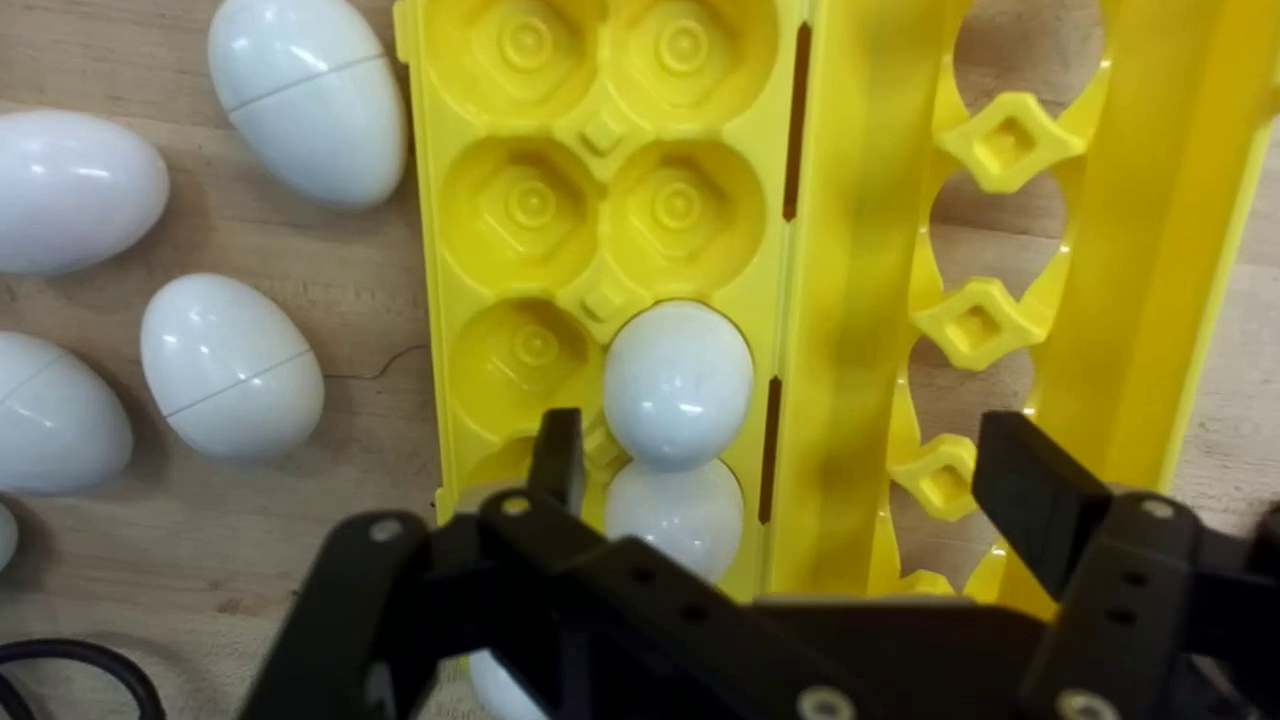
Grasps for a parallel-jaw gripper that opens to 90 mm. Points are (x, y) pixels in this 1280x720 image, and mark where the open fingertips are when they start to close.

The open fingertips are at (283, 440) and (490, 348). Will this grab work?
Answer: No

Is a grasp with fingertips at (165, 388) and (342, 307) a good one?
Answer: Yes

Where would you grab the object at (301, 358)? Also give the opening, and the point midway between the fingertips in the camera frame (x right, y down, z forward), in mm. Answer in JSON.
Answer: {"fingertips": [[158, 242], [329, 464]], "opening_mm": 88, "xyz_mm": [-130, -1, 240]}

